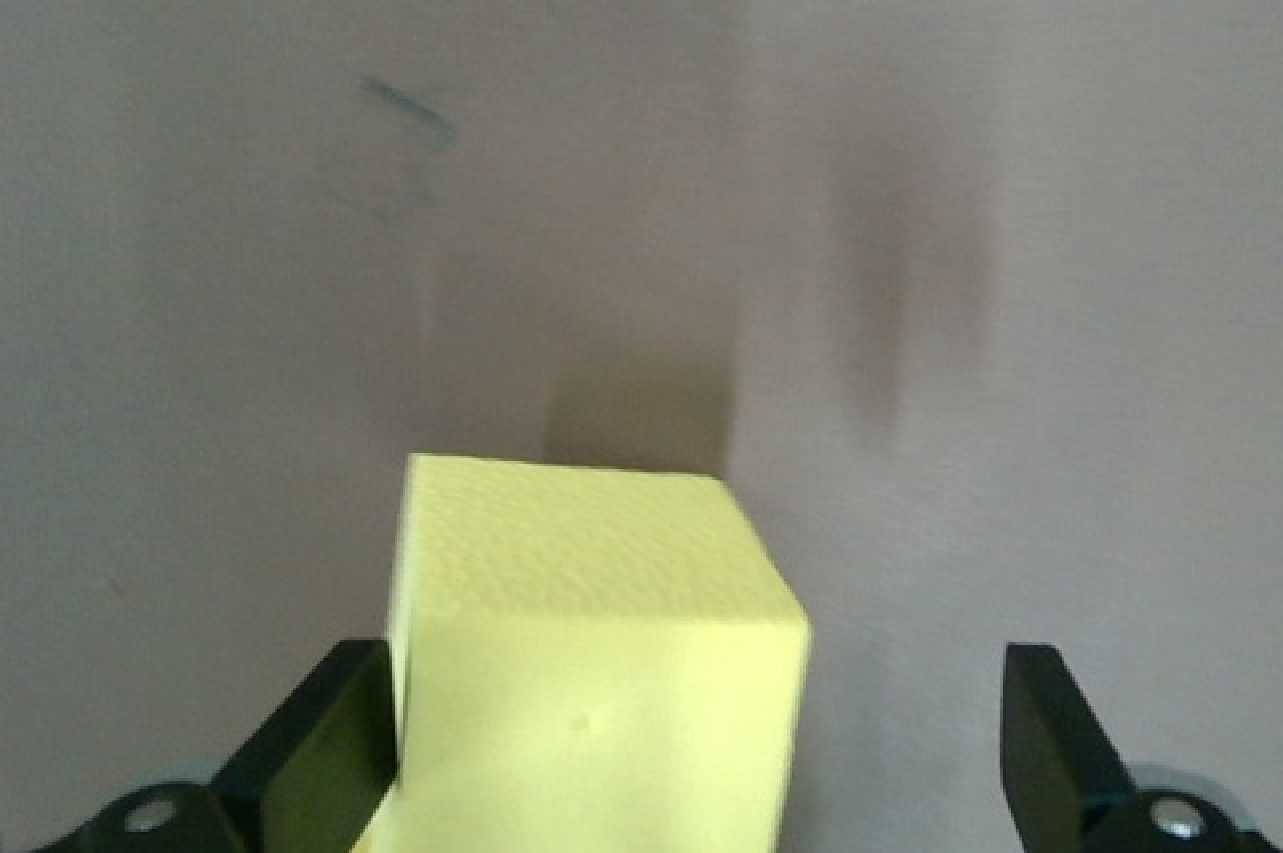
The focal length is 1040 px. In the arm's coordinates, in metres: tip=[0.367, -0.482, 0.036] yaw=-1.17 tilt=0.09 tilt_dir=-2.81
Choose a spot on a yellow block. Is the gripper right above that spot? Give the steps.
Yellow block: at (598, 633)
Spot straight below the gripper: (698, 703)
Gap right in the image ≈ -0.012 m
Gap up in the image ≈ 0.023 m
Image right, in the arm's axes = (cos(yaw), sin(yaw)) = (cos(-1.17), sin(-1.17)) = (0.390, -0.921)
Image up, in the arm's axes = (-sin(yaw), cos(yaw)) = (0.921, 0.390)
Move = gap right × image right + gap up × image up = -0.012 × (0.390, -0.921) + 0.023 × (0.921, 0.390) = (0.017, 0.020) m
Goal = tip + move = (0.367, -0.482) + (0.017, 0.020) = (0.384, -0.462) m
Distance to move = √(0.017² + 0.020²) = 0.026 m
Lined up (within 0.02 m)? 0.026 ≥ 0.02, so no
